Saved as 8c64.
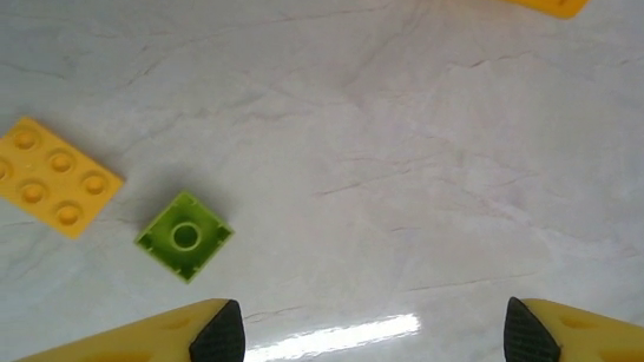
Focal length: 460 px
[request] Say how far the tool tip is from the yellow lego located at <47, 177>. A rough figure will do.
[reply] 173 mm
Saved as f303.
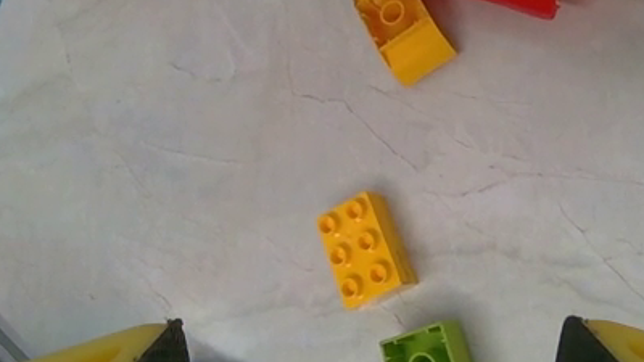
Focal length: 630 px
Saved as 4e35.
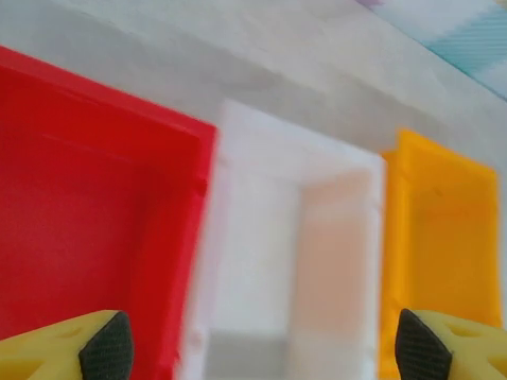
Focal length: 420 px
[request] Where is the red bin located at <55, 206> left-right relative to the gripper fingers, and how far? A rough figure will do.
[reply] 120 mm left
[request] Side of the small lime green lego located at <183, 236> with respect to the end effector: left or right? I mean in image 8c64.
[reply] Left
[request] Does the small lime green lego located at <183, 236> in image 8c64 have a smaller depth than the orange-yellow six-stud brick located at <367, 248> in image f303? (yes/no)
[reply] Yes
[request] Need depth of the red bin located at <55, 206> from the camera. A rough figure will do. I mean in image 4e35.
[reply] 241 mm
